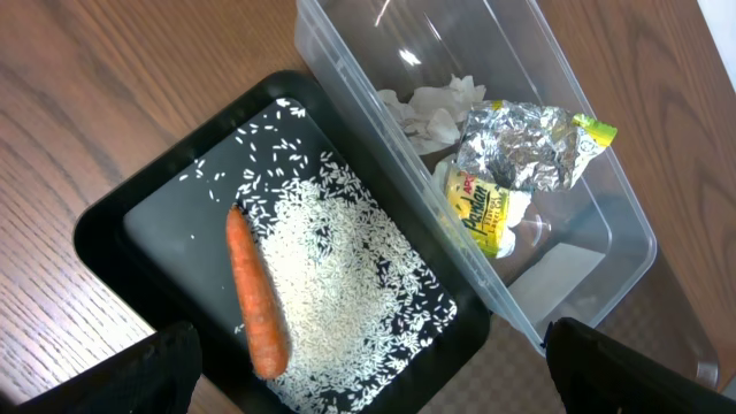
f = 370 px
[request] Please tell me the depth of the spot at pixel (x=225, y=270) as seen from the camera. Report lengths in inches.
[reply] 11.3in
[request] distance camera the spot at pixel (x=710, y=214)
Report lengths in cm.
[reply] 44.9cm
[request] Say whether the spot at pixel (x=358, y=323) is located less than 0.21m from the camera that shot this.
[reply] no
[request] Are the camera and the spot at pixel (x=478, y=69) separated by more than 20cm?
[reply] yes
